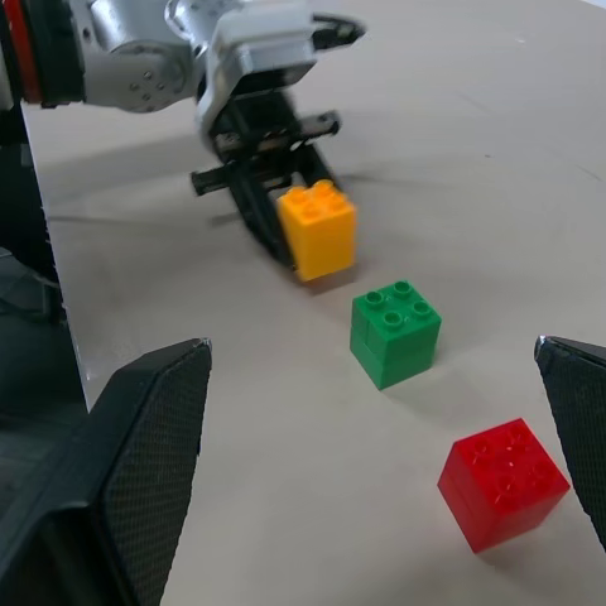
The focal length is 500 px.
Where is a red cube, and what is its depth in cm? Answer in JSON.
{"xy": [505, 482], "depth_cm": 17.3}
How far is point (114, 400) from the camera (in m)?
0.069
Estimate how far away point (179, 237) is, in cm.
32.0
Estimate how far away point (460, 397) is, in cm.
23.5
